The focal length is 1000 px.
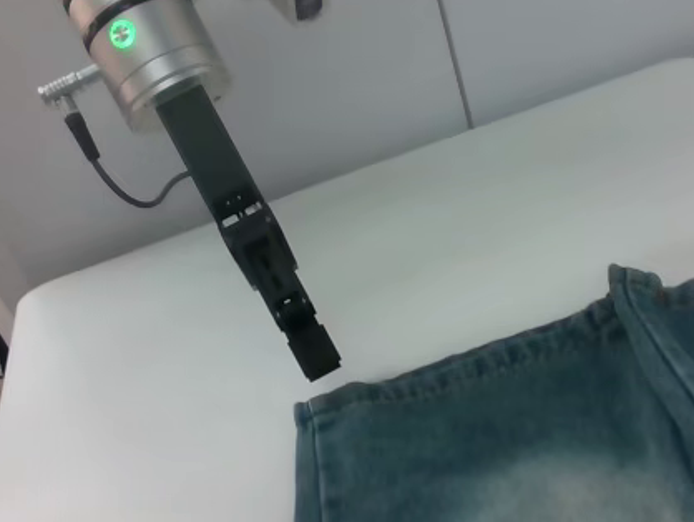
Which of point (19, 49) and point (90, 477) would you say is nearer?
point (90, 477)

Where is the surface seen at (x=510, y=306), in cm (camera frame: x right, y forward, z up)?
(9.2, 56.3, -2.6)

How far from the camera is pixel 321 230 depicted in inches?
29.80

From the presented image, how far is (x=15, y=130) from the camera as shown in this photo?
797mm

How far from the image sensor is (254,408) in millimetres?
547

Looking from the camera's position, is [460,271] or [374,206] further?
[374,206]

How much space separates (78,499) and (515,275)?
274 millimetres

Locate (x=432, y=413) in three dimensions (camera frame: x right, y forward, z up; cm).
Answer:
(4.1, 48.7, -7.4)

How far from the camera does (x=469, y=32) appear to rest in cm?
85.1

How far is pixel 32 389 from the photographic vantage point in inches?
25.76

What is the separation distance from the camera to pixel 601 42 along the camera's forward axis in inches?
34.72

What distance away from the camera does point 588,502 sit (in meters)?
0.399

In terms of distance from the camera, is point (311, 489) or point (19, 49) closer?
point (311, 489)

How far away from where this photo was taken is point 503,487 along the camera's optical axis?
16.64 inches

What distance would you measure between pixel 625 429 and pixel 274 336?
0.250 metres

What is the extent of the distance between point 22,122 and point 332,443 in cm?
44.3

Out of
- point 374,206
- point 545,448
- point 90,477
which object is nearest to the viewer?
point 545,448

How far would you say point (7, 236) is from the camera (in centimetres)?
83.7

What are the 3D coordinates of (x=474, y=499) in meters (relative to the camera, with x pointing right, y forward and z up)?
(0.053, 0.422, -0.099)

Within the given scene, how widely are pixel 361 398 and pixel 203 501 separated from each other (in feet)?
0.303

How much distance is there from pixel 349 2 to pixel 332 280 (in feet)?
0.876

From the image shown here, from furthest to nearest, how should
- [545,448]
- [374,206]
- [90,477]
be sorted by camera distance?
[374,206]
[90,477]
[545,448]

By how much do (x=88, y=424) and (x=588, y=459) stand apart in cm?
30.1
